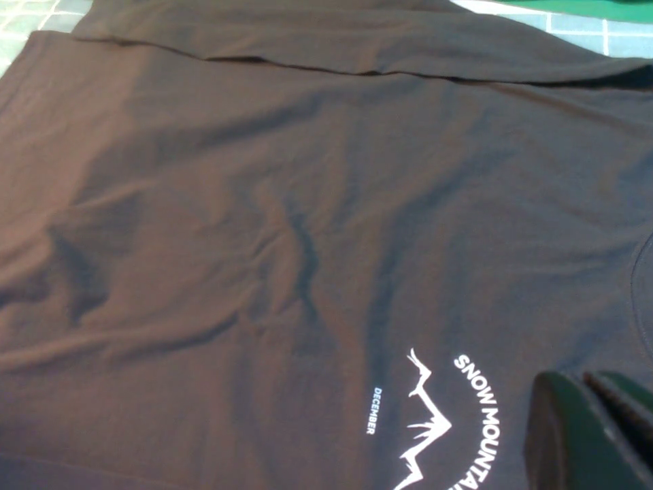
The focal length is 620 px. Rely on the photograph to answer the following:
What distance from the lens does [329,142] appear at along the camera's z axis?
523 millimetres

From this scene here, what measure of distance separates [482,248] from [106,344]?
0.889 ft

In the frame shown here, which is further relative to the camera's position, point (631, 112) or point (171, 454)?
point (631, 112)

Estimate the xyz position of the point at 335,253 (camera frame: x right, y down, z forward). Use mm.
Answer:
(7, 6, 452)

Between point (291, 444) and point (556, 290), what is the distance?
7.80 inches

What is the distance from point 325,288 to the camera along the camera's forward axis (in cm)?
43.5

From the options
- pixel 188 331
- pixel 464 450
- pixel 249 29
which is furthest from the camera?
pixel 249 29

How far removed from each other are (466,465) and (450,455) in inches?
0.41

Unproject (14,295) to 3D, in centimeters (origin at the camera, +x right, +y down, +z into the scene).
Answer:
(-23.0, 3.7, 46.9)

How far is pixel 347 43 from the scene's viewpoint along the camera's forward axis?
59.8cm

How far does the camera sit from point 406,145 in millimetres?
507

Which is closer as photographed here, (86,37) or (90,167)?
(90,167)

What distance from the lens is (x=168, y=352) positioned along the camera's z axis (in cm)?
42.3

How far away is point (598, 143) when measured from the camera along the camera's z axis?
474 mm

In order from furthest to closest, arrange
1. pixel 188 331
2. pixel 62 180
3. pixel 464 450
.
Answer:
pixel 62 180, pixel 188 331, pixel 464 450

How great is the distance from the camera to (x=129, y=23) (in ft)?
2.19

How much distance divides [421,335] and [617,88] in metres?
0.28

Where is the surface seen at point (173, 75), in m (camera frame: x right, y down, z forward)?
(-0.148, -0.164, 0.609)

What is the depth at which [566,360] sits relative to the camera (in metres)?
0.37

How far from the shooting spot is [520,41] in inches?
22.00

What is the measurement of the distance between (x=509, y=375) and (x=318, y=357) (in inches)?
4.77

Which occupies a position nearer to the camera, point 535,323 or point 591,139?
point 535,323

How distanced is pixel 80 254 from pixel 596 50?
47.0 cm
